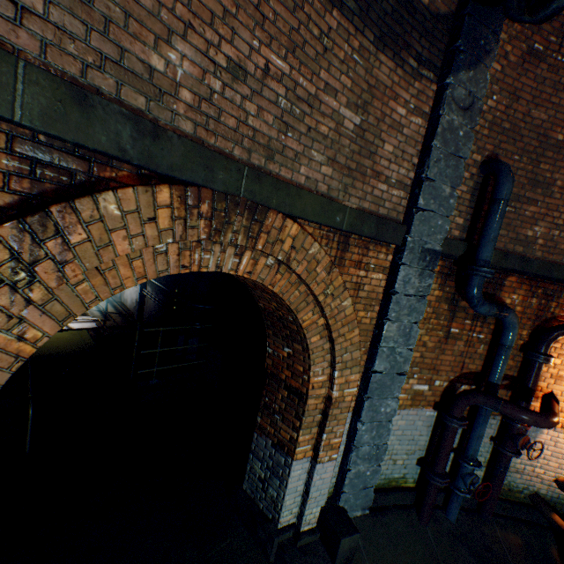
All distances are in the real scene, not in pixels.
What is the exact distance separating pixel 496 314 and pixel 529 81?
3389 mm

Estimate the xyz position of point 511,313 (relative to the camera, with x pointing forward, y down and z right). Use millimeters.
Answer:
(4207, 467, 3425)

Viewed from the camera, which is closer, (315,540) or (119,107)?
(119,107)

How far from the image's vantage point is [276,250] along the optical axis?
9.01ft

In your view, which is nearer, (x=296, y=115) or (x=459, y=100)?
(x=296, y=115)

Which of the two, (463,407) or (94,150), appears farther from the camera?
(463,407)

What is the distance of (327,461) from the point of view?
4027 mm

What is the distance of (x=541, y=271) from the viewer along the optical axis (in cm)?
447

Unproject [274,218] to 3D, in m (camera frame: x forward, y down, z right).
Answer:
(2.62, -0.59, -0.07)

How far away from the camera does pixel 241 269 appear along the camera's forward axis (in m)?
2.71

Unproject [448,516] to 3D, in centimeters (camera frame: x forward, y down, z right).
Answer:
(479, 399, 282)

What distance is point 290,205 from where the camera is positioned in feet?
9.02

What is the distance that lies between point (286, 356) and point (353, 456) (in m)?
1.80

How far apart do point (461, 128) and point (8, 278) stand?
4745 millimetres

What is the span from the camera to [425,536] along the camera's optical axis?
4512mm

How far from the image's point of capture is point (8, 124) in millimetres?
1348

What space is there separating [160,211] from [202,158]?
511 mm

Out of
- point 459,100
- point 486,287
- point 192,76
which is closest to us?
point 192,76

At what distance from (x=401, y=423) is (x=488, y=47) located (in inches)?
214

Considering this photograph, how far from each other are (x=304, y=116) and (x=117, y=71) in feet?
5.44

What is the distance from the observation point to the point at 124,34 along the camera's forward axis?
162 cm

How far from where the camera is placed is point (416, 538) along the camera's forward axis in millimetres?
4445

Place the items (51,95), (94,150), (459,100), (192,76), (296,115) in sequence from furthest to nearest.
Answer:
1. (459,100)
2. (296,115)
3. (192,76)
4. (94,150)
5. (51,95)
